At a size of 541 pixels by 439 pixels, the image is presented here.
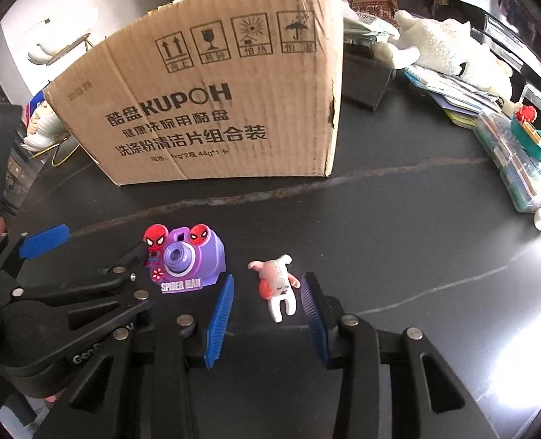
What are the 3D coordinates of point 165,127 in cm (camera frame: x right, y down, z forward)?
(-7.6, -6.7, 13.8)

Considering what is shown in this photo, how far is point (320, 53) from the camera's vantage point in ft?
0.281

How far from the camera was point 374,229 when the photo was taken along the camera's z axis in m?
0.153

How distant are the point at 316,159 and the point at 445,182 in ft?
0.444

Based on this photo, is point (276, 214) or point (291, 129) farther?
point (276, 214)

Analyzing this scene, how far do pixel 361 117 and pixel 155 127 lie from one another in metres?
0.212

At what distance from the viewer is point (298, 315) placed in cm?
13.1

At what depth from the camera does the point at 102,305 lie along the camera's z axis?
0.238 ft

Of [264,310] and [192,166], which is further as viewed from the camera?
[192,166]

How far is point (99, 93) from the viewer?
101mm

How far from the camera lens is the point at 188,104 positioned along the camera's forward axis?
0.120 m

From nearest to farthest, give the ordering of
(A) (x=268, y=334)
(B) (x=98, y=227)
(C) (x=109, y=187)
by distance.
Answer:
(A) (x=268, y=334), (B) (x=98, y=227), (C) (x=109, y=187)

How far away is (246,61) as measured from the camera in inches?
3.67

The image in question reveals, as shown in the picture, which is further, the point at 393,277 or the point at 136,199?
the point at 136,199

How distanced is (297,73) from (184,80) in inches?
2.54

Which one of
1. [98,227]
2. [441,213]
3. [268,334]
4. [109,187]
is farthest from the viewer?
[109,187]

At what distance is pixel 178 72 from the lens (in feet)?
0.319

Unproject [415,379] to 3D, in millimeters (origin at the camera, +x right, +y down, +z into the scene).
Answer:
(43, 47, 41)

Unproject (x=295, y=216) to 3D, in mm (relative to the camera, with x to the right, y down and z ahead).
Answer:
(19, -2, 167)

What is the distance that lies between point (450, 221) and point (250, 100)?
0.602 feet

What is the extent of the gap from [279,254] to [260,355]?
71mm

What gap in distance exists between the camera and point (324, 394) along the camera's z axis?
0.102m

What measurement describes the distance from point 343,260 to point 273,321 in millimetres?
63
